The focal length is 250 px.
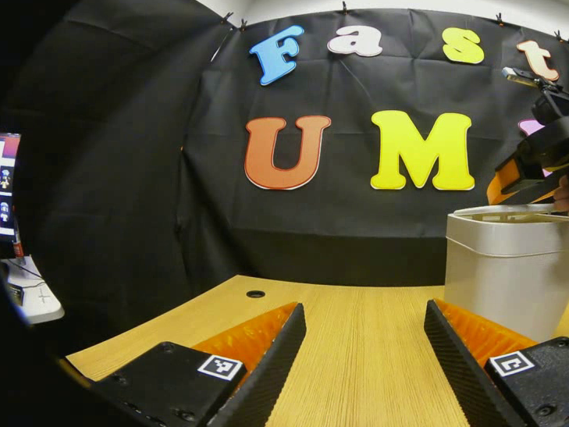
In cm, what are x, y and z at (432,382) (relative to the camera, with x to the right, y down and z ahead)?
(17.3, 27.5, 22.5)

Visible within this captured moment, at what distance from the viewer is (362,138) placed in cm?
70.8

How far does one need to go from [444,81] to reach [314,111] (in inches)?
19.30

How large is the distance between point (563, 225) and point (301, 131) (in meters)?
0.743

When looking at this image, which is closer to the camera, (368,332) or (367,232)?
(368,332)

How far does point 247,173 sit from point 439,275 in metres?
0.703

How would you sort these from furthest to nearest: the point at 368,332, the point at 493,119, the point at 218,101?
the point at 218,101 → the point at 493,119 → the point at 368,332

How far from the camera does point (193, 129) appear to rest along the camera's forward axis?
0.858 m

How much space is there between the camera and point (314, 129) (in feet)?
2.468

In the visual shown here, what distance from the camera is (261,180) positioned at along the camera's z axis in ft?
2.583

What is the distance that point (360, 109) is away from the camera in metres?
0.712

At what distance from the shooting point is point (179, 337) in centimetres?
38.1

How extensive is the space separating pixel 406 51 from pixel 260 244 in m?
0.947

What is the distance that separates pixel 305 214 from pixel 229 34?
1.004m

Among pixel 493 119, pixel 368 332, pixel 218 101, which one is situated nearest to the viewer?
pixel 368 332

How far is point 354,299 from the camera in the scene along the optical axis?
577 mm

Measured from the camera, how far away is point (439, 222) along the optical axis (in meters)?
0.633

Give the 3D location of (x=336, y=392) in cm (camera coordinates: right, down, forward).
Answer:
(4.0, 27.0, 24.8)

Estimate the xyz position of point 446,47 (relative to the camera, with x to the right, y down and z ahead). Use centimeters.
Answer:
(55.8, -75.7, 61.0)

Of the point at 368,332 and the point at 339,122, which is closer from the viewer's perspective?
the point at 368,332

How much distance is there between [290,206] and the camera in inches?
29.87

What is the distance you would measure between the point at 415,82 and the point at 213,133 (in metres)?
0.740

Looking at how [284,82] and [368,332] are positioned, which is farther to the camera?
[284,82]
